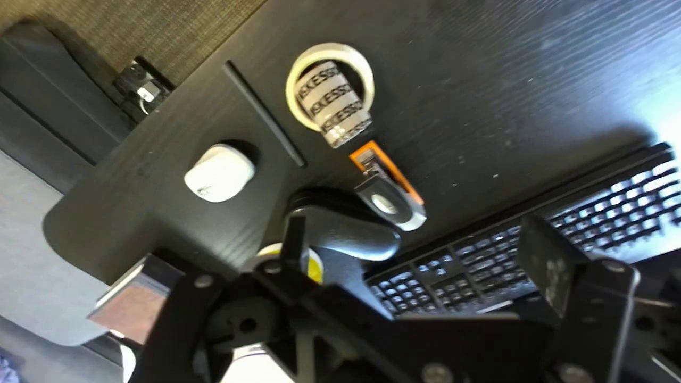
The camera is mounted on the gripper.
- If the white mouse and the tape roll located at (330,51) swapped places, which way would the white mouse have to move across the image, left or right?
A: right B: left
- A
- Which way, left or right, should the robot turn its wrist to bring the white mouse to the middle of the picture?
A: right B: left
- B
